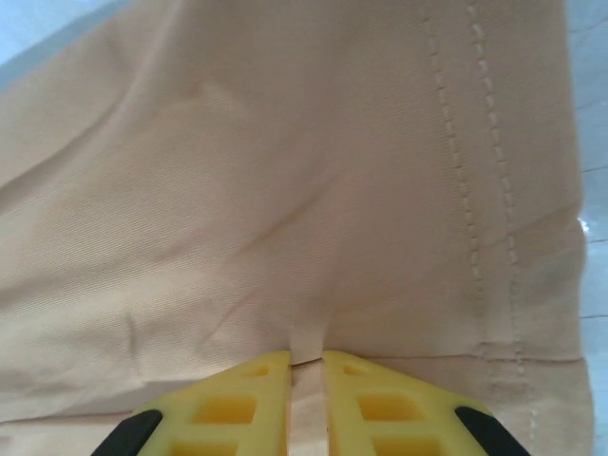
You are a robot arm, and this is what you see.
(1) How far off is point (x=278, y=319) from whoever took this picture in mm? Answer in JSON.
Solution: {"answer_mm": 95}
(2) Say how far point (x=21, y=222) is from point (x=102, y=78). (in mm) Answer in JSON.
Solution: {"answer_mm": 50}
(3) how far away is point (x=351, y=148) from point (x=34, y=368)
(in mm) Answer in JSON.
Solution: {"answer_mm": 128}
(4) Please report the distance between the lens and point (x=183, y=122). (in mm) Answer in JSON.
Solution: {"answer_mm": 83}
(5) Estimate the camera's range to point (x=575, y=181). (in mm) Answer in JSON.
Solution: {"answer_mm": 72}
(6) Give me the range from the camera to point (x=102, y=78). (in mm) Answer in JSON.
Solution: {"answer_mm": 82}
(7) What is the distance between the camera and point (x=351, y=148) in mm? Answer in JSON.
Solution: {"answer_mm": 79}
